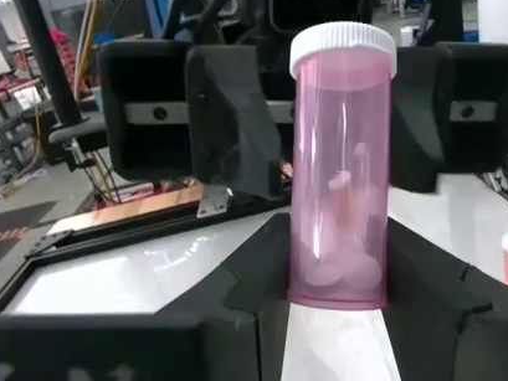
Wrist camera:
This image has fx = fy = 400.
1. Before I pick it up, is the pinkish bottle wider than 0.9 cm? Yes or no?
yes
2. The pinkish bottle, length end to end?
6.4 cm
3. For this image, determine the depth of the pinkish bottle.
9.3 cm
